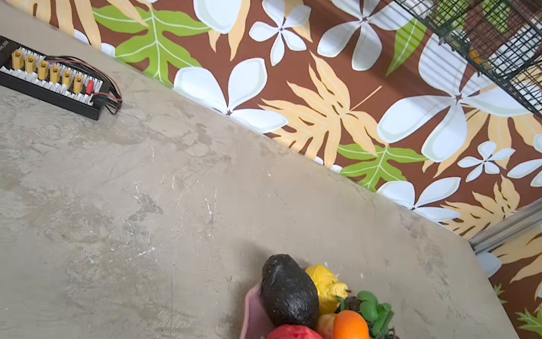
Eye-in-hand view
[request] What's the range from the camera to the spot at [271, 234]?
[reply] around 17.0 in
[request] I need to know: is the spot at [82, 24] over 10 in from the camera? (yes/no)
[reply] yes
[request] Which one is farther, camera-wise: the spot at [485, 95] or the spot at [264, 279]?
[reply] the spot at [485, 95]
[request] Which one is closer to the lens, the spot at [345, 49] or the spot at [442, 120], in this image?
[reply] the spot at [345, 49]
